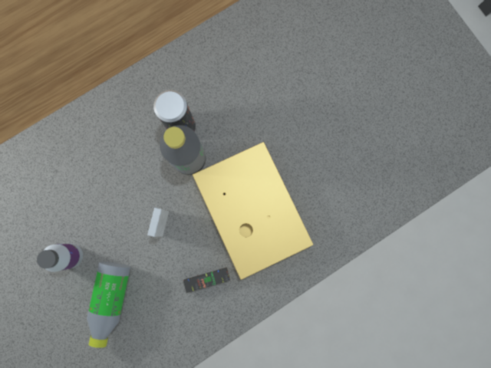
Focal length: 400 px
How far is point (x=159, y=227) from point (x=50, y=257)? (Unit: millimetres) 178
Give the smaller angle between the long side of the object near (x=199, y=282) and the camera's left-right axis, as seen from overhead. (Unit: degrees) 16
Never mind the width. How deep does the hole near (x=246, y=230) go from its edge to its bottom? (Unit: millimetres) 27
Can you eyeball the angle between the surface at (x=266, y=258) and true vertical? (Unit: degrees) 90
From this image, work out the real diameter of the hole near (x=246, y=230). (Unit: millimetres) 25
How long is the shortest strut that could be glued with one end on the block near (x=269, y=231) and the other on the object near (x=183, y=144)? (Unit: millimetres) 4
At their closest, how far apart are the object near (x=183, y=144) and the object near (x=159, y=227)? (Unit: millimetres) 75
